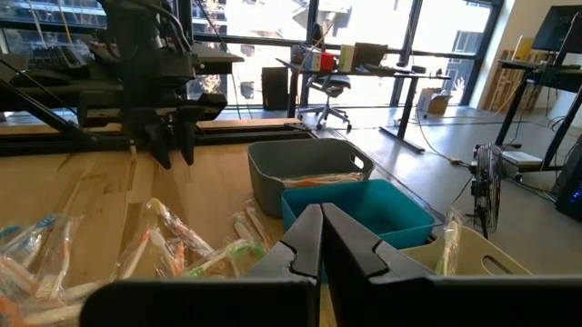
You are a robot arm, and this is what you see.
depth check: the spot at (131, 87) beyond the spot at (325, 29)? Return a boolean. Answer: False
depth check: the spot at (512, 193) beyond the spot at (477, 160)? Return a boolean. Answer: True
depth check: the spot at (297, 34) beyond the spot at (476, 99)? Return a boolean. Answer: False
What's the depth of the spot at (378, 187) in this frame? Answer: 0.48 metres, roughly.
